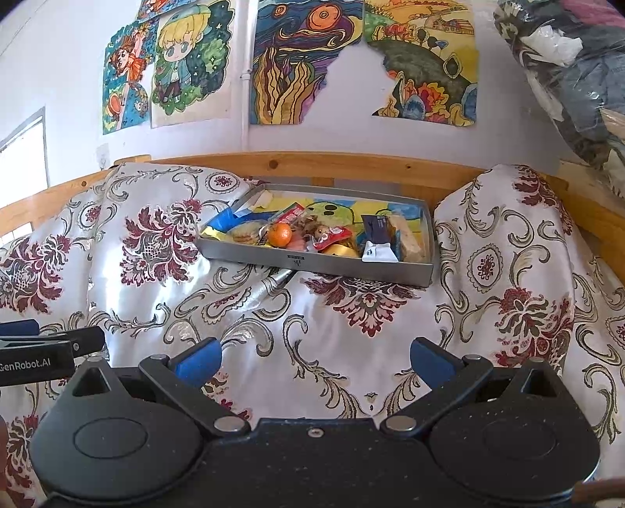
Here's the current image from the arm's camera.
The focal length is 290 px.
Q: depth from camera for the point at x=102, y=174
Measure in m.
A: 0.566
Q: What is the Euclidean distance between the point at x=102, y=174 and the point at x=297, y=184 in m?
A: 0.510
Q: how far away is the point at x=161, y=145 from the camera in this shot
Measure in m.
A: 0.681
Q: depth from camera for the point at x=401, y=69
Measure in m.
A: 0.508
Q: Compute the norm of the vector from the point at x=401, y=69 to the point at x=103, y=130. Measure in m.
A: 0.901
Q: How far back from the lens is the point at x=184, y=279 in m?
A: 0.417
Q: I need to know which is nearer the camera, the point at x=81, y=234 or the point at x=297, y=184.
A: point at x=81, y=234
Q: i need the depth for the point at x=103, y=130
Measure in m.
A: 0.688
